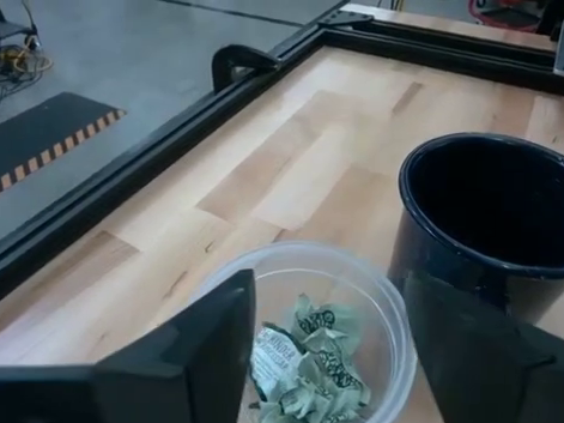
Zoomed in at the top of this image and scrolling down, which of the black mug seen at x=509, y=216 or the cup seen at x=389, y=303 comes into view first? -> the black mug
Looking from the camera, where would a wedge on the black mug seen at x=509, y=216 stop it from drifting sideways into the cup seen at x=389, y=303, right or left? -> left
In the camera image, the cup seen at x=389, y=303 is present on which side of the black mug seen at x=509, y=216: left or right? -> left
